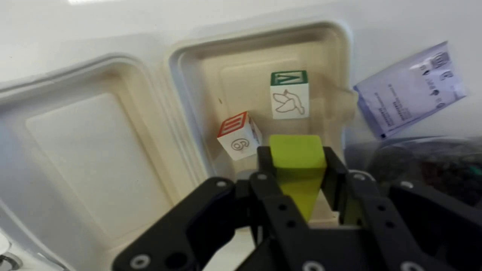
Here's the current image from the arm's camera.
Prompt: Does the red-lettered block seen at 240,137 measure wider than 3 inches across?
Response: no

